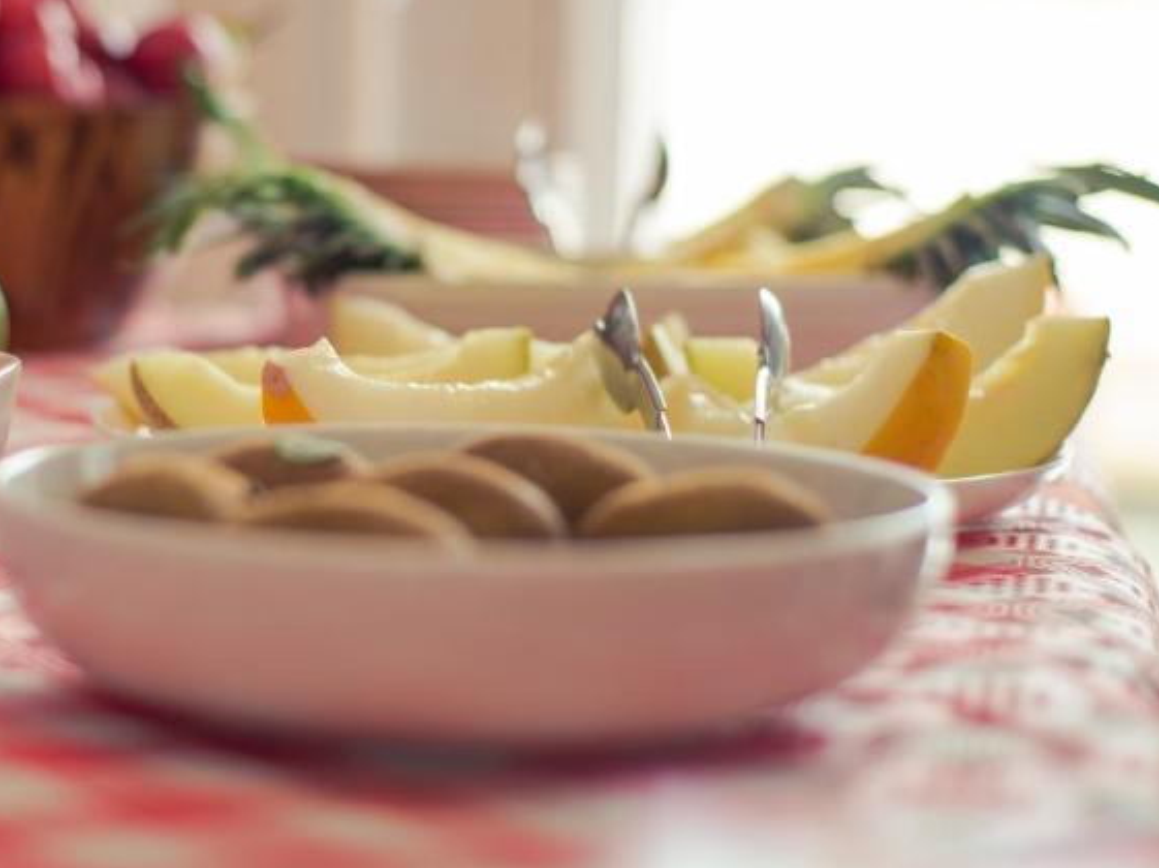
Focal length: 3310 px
The white bowl of kiwi slices @ (465,577) closer than 40 cm to the lens? (yes/no)
No

The surface at (986,315) closer than 70 cm to the lens? (yes/no)
No

The wooden bowl @ (32,195) closer than 310 cm to the lens? (yes/no)
Yes

The surface at (135,575) closer than 40 cm to the lens? (yes/no)
No

